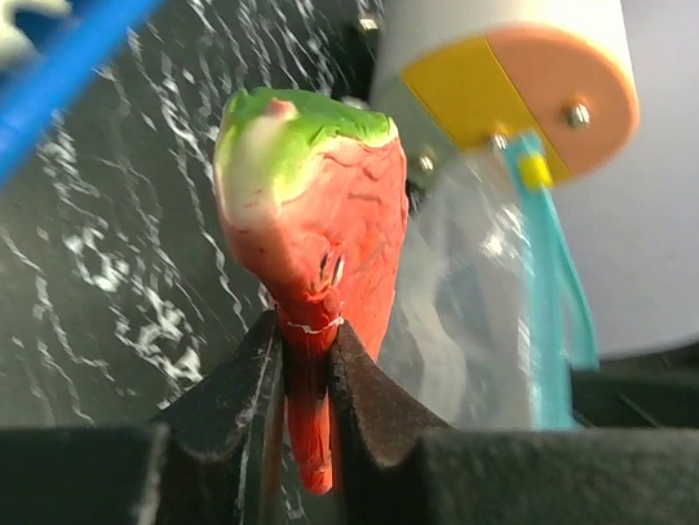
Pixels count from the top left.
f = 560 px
Tell me by how much point (370, 49) is farther from the camera than point (642, 375). Answer in mm. Tell me briefly.
Answer: By about 371 mm.
Which lies at the greater depth: point (35, 407) or point (111, 263)? Tell me briefly.
Answer: That would be point (111, 263).
What's the depth to point (252, 31), in mm? Tell me briefly.
Answer: Looks like 490 mm.
Can you tell how far point (562, 180) is from the camera, in mm? Tell me briefly.
Answer: 592 mm or so.
What depth would a depth sensor at the camera report for point (197, 166), in mm? Tell me briefly.
Answer: Looks like 414 mm.
